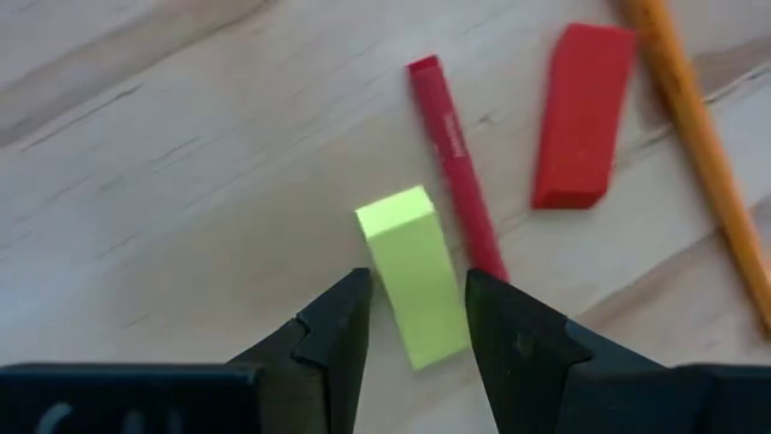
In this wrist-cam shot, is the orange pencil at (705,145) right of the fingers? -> Yep.
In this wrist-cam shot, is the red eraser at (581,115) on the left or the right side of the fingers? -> Right.
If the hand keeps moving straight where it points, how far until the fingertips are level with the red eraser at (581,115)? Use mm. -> 15 millimetres.
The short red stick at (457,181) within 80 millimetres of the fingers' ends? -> Yep.
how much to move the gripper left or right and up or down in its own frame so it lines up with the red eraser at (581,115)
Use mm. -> Right by 43 millimetres, then up by 46 millimetres.
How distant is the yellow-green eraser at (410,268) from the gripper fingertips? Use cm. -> 0.8 centimetres.
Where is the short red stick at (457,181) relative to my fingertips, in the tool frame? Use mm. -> Right by 9 millimetres, then up by 29 millimetres, then forward by 7 millimetres.
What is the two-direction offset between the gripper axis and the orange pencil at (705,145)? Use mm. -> Right by 87 millimetres, then up by 37 millimetres.
